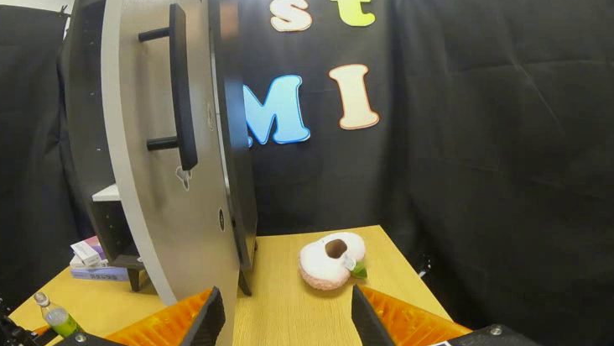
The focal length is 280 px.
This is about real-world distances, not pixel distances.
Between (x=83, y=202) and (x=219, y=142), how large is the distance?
0.84 meters

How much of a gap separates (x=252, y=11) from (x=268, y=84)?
41.9 cm

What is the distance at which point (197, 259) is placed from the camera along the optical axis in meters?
0.27

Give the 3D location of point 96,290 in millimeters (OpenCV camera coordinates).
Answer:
(-630, 416, 553)

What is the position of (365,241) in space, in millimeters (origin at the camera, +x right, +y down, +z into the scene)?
(202, 264, 876)

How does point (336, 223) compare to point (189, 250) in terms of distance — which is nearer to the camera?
point (189, 250)

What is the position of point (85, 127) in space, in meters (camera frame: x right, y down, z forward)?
(-0.528, -0.125, 0.471)

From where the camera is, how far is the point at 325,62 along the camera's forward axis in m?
1.02

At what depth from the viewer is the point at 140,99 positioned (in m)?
0.17

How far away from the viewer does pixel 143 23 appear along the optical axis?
0.15 meters

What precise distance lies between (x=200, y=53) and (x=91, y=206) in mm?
461

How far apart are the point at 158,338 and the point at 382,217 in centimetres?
109.9

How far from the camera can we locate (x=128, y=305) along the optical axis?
1.712 ft

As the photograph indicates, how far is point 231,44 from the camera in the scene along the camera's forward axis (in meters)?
0.53

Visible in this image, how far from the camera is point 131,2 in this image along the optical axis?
0.13 metres

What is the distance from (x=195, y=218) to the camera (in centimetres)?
29.3

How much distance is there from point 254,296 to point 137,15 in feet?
2.35

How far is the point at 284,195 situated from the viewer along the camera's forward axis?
3.484 ft

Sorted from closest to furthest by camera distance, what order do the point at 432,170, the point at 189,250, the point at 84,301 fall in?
the point at 189,250
the point at 84,301
the point at 432,170

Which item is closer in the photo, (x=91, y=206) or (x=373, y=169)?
(x=91, y=206)

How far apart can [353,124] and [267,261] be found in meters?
0.67

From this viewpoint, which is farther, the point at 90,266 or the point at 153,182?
the point at 90,266

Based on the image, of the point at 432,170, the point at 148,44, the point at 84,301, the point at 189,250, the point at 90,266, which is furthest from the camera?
the point at 432,170
